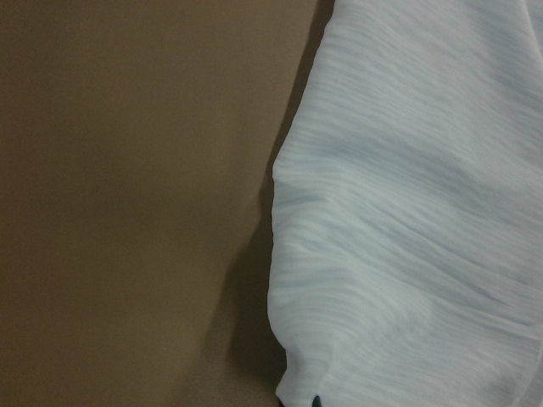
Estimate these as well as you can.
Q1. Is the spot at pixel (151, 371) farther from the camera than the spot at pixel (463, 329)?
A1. no

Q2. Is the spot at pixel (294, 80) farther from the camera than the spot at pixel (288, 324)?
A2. yes

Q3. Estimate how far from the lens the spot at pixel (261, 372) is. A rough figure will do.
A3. It's about 0.20 metres away.

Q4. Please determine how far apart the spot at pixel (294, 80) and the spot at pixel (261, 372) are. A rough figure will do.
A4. ~0.15 metres

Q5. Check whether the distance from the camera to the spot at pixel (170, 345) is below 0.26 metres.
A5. yes

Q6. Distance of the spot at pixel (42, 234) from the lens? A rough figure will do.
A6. Around 0.18 metres.

